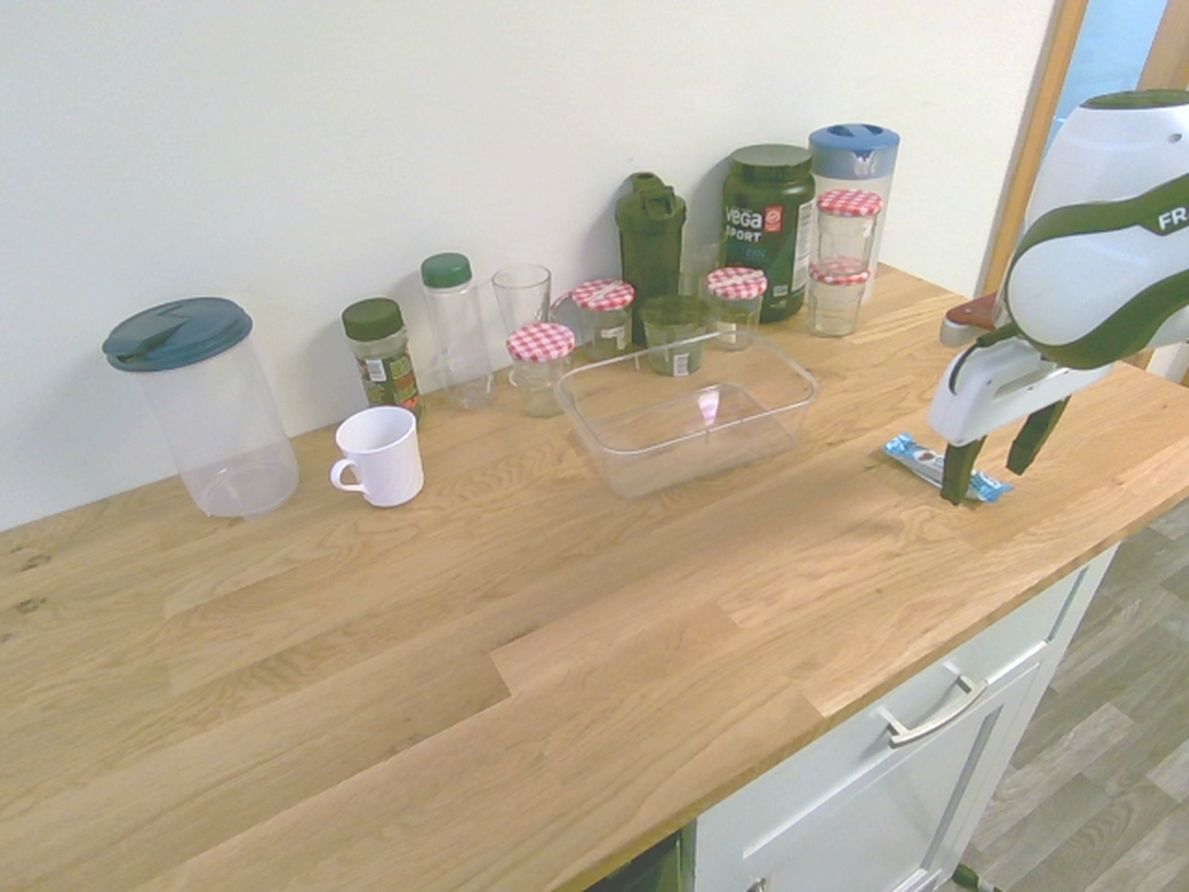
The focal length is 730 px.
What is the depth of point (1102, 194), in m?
0.491
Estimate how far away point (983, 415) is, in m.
0.589
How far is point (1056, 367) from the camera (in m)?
0.607
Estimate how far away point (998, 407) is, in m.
0.594
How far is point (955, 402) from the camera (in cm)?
58.1
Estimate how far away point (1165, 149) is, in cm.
46.2
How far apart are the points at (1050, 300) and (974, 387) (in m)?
0.136
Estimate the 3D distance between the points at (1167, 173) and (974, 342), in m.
0.153
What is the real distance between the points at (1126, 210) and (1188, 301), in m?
0.059
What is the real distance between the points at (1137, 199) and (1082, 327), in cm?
7.3
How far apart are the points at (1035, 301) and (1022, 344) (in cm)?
14.4
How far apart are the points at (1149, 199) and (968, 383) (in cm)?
19.8
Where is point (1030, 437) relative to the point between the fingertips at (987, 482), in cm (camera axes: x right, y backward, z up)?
3.4, 1.2, 4.3
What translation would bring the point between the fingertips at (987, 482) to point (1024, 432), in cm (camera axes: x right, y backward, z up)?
3.1, 0.9, 4.8
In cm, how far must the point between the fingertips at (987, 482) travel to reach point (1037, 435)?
6.1
